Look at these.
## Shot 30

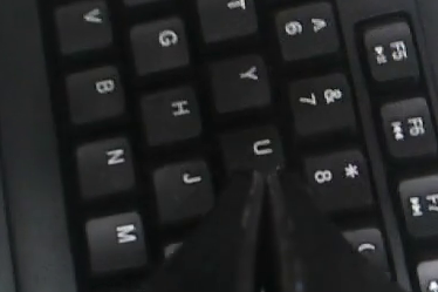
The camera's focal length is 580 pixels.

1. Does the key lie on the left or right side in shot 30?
Left.
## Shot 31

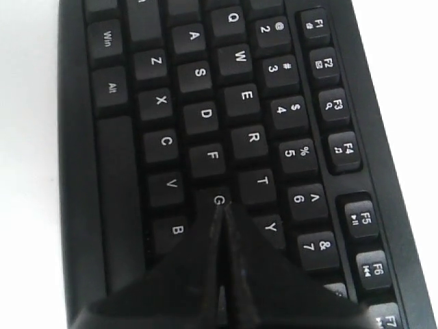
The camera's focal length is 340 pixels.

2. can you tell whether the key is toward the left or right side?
Right.
